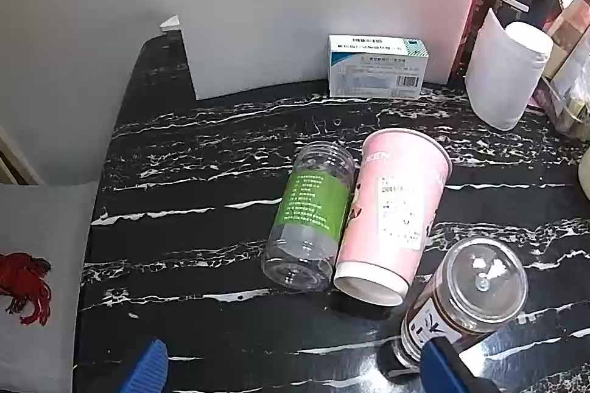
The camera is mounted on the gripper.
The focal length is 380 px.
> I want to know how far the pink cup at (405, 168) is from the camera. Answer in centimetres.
29.9
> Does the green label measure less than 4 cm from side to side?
no
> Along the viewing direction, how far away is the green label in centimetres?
31.0
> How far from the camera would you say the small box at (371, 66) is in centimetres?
41.9
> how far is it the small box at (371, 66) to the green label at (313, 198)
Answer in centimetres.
21.9
